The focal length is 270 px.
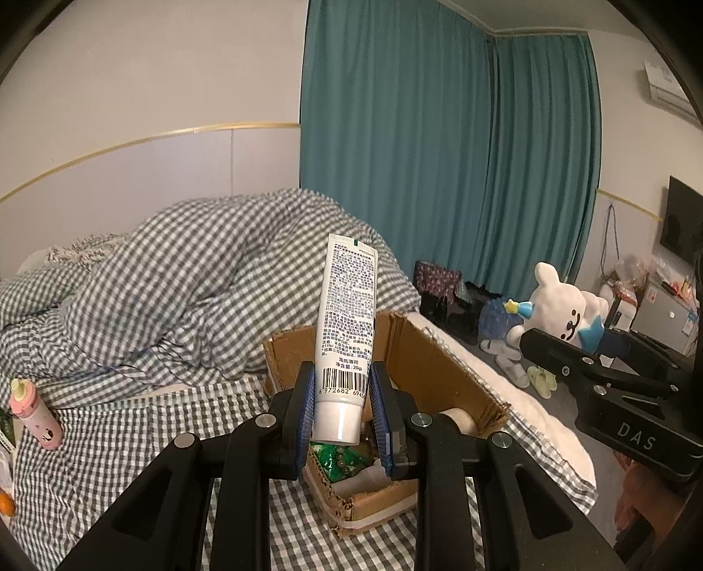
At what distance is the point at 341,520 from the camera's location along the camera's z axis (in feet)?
0.649

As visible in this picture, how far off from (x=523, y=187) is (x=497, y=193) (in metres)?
0.236

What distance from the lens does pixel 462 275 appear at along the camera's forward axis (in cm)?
217.7

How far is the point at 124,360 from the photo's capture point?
15.47 inches

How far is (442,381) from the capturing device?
0.369 metres

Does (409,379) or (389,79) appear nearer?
(409,379)

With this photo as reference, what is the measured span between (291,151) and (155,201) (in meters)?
0.692

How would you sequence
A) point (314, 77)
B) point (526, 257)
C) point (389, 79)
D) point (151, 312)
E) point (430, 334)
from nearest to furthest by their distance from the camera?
point (151, 312)
point (430, 334)
point (314, 77)
point (389, 79)
point (526, 257)

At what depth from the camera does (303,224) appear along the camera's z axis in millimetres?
567

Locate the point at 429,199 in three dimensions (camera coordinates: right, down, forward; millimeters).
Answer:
(619, -707, 1720)

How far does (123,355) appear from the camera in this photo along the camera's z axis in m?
0.381

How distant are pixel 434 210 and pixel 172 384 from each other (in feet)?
6.155

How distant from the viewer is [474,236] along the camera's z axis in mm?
2032

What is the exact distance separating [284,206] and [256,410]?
422 mm

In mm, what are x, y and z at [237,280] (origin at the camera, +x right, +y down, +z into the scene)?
(-194, -38, 484)

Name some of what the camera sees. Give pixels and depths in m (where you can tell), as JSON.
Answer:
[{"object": "cardboard box", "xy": [444, 373], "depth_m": 0.362}, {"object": "pink bottle", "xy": [38, 415]}, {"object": "white tube", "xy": [347, 338], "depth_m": 0.126}]

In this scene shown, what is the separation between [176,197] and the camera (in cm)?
100.9

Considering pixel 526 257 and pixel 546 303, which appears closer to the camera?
pixel 546 303
